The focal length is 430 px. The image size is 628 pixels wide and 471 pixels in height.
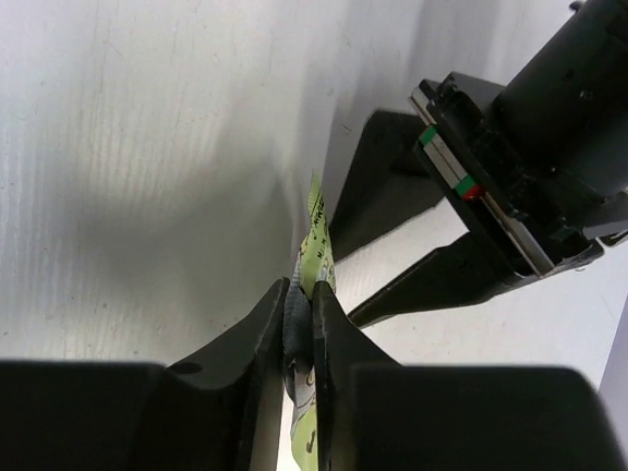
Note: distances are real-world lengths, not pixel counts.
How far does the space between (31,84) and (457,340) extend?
11.35 inches

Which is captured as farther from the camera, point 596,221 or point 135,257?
point 135,257

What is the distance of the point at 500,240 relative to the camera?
0.14m

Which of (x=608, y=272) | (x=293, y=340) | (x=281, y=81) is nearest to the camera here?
(x=293, y=340)

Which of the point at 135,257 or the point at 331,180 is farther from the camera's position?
the point at 331,180

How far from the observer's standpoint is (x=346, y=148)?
21.2 centimetres

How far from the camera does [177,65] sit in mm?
158

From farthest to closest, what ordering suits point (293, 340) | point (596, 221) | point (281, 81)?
1. point (281, 81)
2. point (596, 221)
3. point (293, 340)

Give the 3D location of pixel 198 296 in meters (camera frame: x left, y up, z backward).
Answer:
(0.049, -0.026, -0.181)

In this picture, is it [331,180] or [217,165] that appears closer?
[217,165]

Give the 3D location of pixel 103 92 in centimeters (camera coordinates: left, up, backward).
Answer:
(7.1, 4.9, -14.5)

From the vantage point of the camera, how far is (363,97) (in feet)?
0.69

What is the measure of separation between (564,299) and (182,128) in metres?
0.40

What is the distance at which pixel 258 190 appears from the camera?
188mm

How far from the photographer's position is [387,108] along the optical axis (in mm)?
222

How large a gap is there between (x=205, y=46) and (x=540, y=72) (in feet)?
0.39

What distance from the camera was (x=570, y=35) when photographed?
13.4 cm

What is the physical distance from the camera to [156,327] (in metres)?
0.17

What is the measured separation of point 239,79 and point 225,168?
0.118 feet

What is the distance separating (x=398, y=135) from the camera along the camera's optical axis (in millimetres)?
161

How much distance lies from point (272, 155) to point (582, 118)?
0.12 m

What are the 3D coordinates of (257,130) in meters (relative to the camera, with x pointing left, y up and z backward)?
(0.024, 0.044, -0.182)

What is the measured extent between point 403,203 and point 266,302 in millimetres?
96
